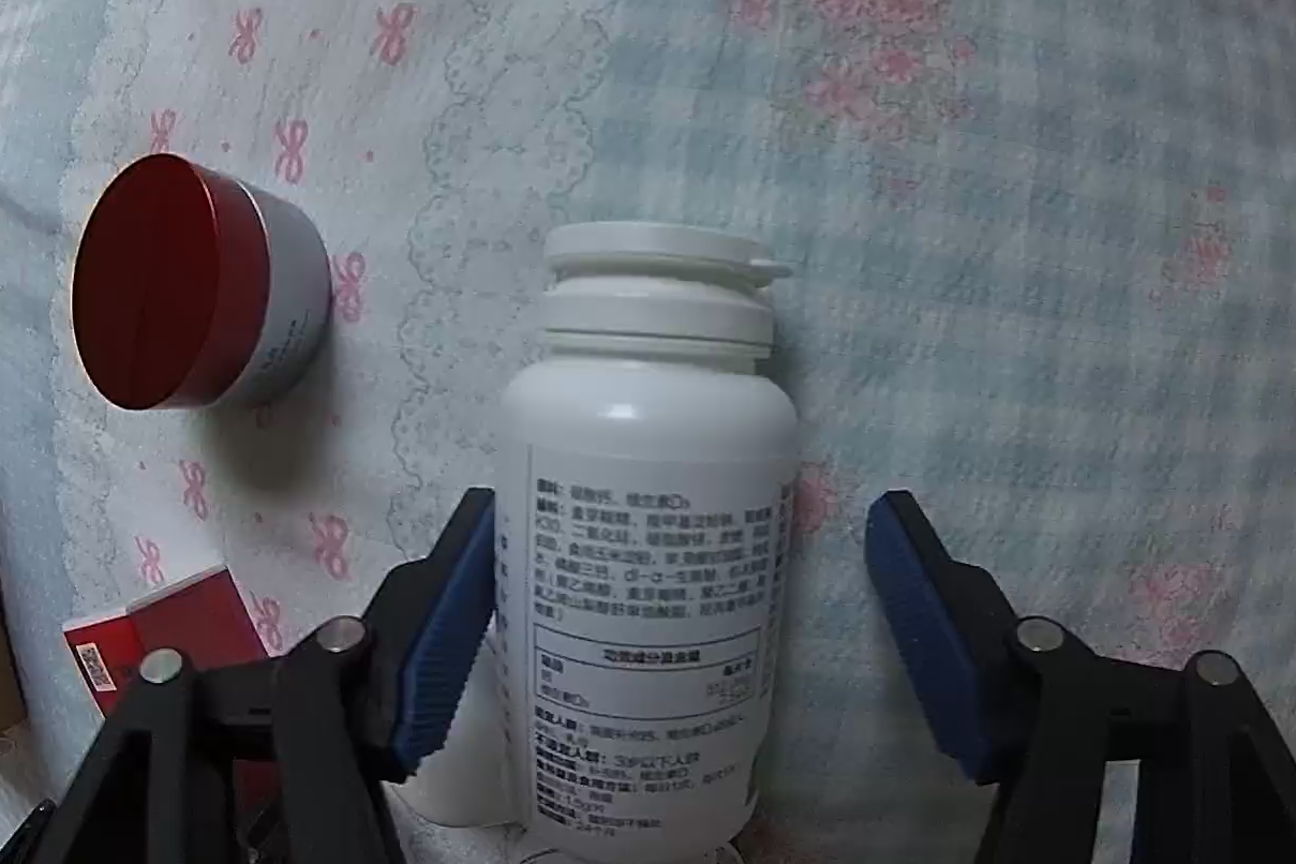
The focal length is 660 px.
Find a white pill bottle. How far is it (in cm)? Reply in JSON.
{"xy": [650, 452], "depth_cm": 8.7}
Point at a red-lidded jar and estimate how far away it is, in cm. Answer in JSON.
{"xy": [203, 278], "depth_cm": 9.4}
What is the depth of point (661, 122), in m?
0.12
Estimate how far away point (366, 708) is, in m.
0.07
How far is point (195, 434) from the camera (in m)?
0.13
